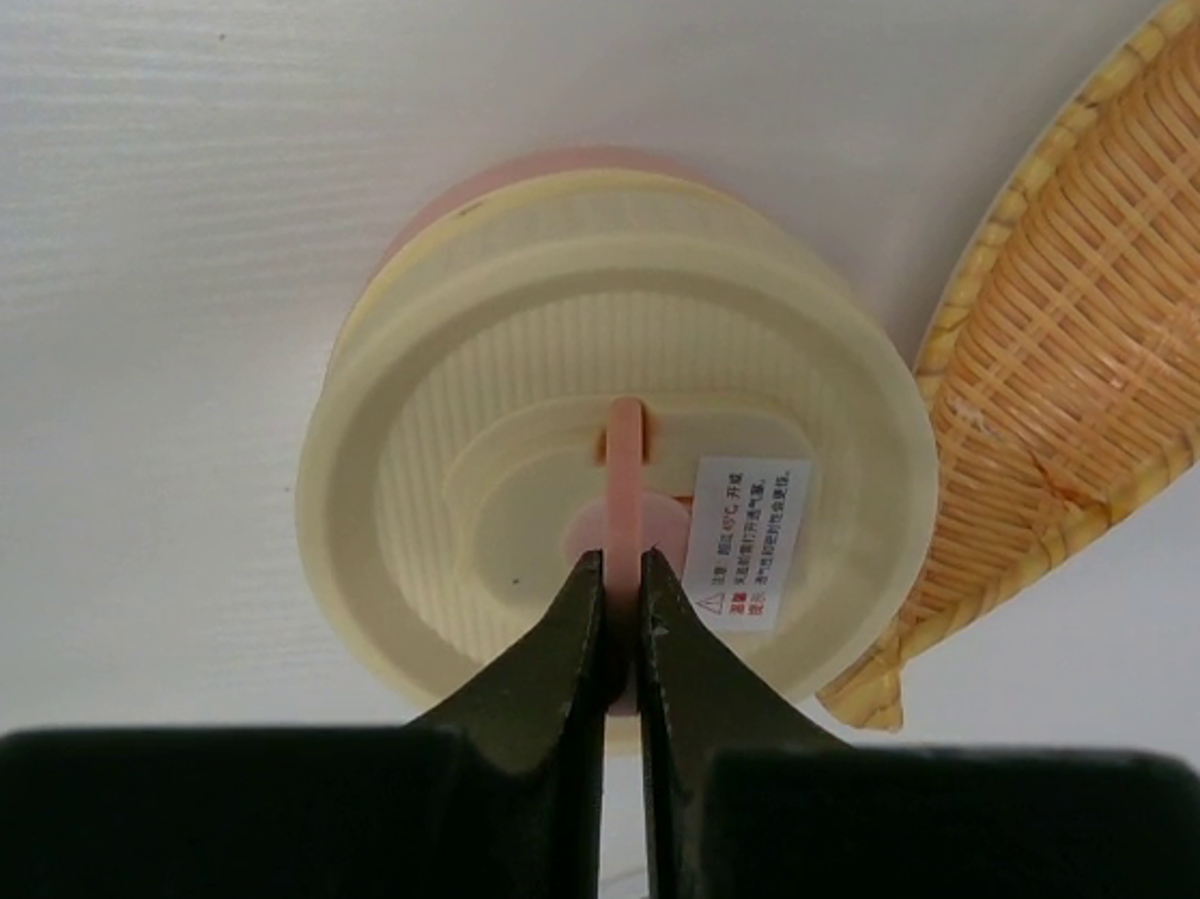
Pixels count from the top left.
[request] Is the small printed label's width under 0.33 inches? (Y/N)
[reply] N.
